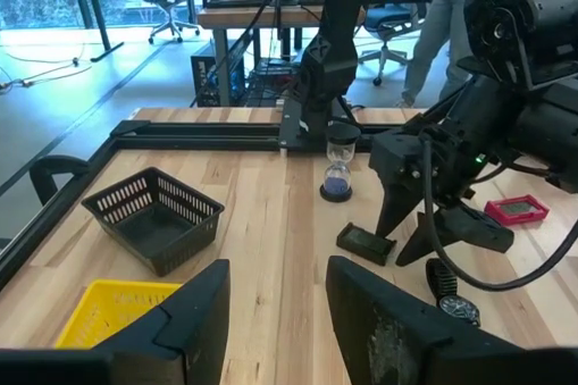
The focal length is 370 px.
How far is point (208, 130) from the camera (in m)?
0.70
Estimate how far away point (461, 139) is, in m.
0.35
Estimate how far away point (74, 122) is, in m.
2.88
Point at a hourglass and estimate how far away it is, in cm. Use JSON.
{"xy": [343, 132], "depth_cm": 48.8}
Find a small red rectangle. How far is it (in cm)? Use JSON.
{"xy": [517, 210], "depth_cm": 45.9}
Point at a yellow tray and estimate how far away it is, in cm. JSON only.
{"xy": [116, 301], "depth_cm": 35.8}
